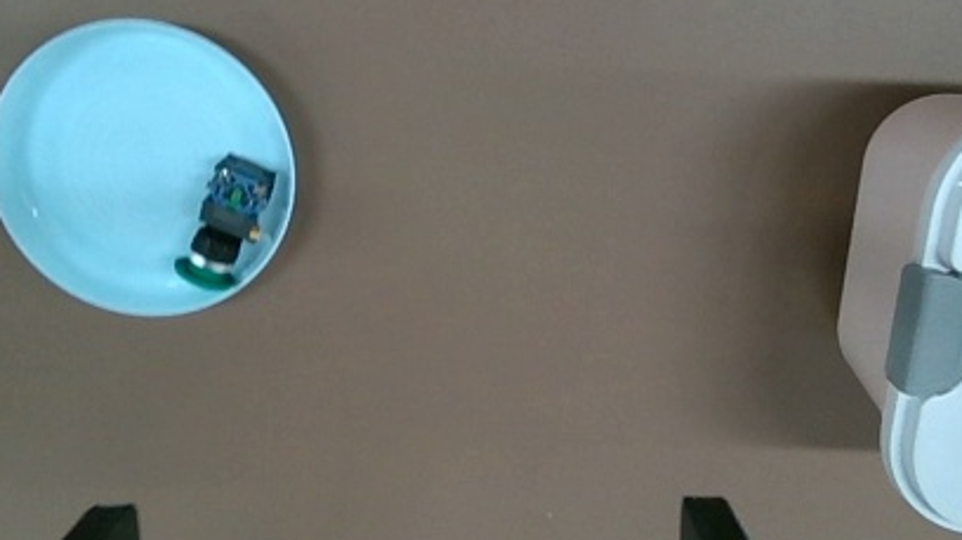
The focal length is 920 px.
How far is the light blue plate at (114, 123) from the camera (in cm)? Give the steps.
Actual size: about 18.6 cm
Edge pixels: (30, 57), (251, 278)
Size in pixels = sqrt((251 - 30)^2 + (278 - 57)^2) = 313 px
Depth = focal length * actual size / size in pixels = 920 * 18.6 / 313 = 54.7 cm
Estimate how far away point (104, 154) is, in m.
0.57
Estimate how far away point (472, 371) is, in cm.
61.0
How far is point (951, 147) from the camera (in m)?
0.43
